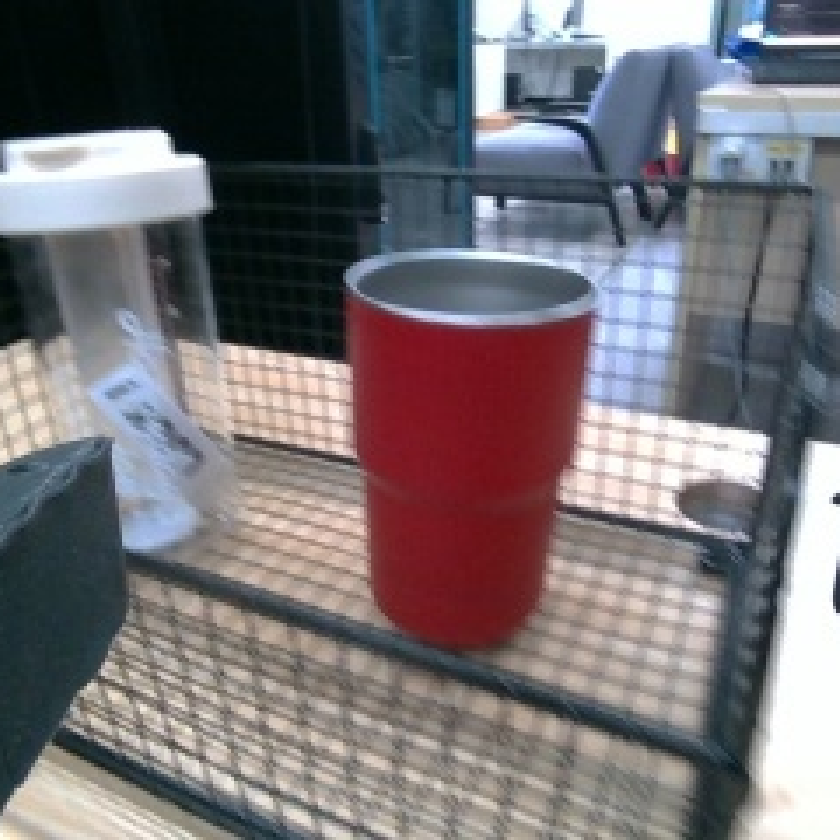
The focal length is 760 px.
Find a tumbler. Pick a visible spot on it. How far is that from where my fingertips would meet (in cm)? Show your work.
Where the fingertips would meet: pixel (475, 464), depth ≈ 11.2 cm
Tumbler: pixel (467, 446), depth ≈ 23.5 cm
Ahead = object depth − fingertip depth = 23.5 − 11.2 = 12.3 cm
Right of the fingertips ≈ 0.7 cm
Down from the fingertips ≈ 0.2 cm
Distance = √(ahead² + right² + down²) = √(12.3² + 0.7² + 0.2²) = 12.3 cm
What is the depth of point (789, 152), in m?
1.325
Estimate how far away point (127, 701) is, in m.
0.276
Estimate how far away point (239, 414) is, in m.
0.498
